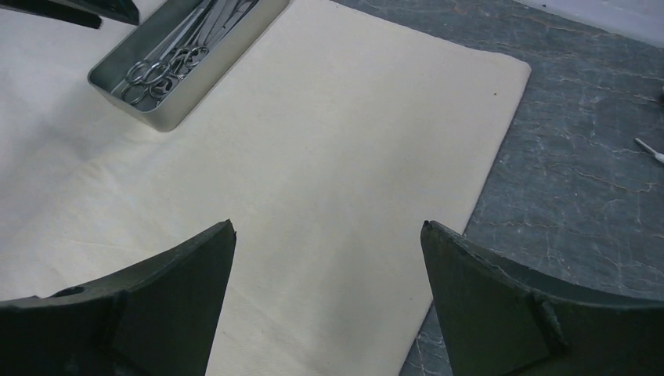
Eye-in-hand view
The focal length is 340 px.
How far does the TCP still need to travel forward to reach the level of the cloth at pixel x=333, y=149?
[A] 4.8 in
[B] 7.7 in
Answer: A
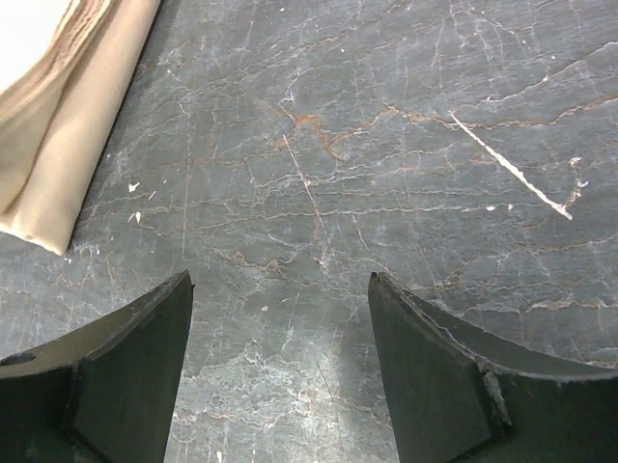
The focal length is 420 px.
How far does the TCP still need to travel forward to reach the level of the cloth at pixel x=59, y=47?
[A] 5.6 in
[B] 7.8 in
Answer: B
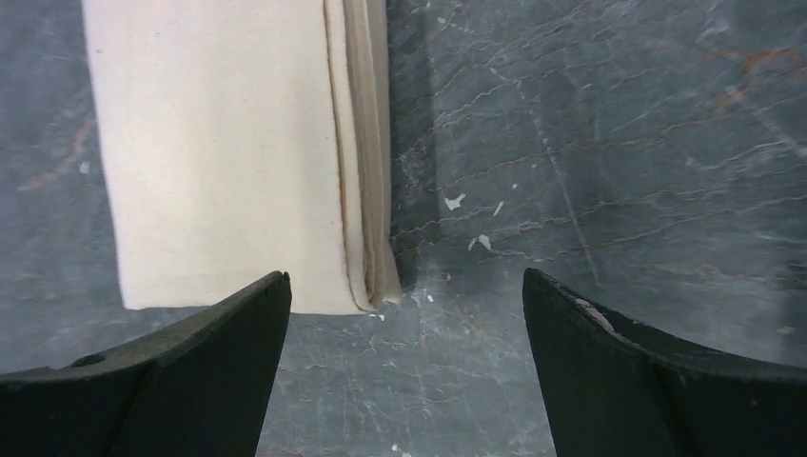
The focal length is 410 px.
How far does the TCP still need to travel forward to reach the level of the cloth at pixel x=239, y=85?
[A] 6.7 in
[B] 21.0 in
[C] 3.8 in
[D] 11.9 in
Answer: C
